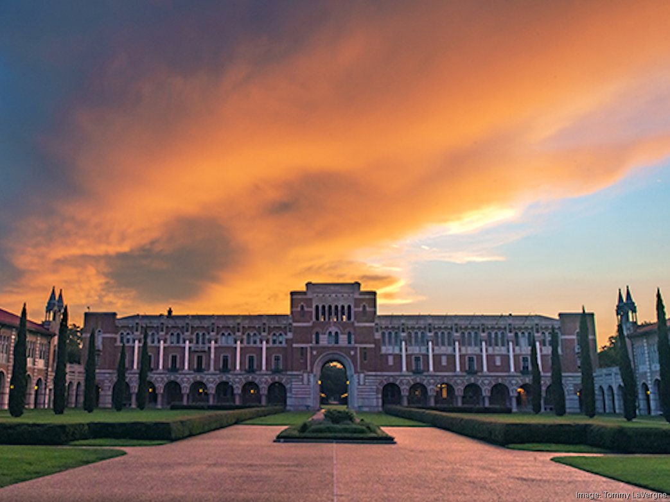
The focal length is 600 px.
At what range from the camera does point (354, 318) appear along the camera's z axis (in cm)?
7281

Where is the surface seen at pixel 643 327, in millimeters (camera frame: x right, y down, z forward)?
(33367, 8220, 65250)

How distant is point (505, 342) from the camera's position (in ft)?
242

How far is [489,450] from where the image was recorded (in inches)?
928

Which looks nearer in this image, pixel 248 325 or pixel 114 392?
pixel 114 392

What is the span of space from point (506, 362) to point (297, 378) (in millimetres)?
25387

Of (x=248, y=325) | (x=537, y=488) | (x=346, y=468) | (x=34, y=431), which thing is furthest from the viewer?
(x=248, y=325)

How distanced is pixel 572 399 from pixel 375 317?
25.4m

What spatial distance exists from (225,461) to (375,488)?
6.63 meters

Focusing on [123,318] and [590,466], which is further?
[123,318]

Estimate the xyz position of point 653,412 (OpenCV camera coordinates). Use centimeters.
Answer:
(2899, 1470, 5497)

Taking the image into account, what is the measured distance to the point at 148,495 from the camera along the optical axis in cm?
1299

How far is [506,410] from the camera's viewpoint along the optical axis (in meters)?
61.8

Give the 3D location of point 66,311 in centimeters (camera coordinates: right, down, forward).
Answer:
(-2357, 533, 5303)

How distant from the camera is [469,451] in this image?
23031mm

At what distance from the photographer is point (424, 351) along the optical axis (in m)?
73.9

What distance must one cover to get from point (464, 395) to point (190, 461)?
60977 millimetres

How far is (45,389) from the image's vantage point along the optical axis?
63062 mm

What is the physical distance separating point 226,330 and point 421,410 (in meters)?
36.5

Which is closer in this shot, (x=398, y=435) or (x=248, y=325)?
(x=398, y=435)

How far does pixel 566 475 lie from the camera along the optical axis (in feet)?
54.7

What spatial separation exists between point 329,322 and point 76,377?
98.7ft

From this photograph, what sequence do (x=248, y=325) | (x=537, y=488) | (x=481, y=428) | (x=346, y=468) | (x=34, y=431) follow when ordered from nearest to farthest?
1. (x=537, y=488)
2. (x=346, y=468)
3. (x=34, y=431)
4. (x=481, y=428)
5. (x=248, y=325)
